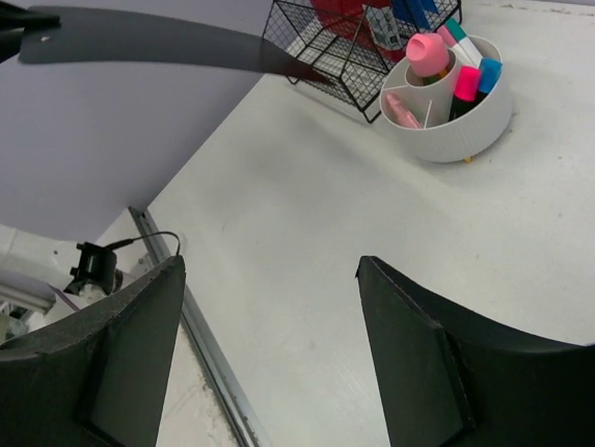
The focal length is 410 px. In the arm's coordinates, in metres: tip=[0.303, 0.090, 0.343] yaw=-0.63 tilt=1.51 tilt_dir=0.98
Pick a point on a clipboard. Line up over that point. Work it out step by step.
Clipboard: at (146, 40)
Going straight down, the gripper lands at: (484, 413)
Error right in the image ≈ -0.151 m
Error up in the image ≈ 0.299 m
Image right, in the arm's axes = (cos(yaw), sin(yaw)) = (cos(-0.63), sin(-0.63)) = (0.808, -0.589)
Image up, in the arm's axes = (-sin(yaw), cos(yaw)) = (0.589, 0.808)
Move = error right * image right + error up * image up = -0.151 * (0.808, -0.589) + 0.299 * (0.589, 0.808) = (0.054, 0.331) m
Target = tip + move = (0.303, 0.090) + (0.054, 0.331) = (0.357, 0.421) m
Length of the move = sqrt(0.054^2 + 0.331^2) = 0.335 m
Already lined up (within 0.02 m)? 0.335 >= 0.02, so no
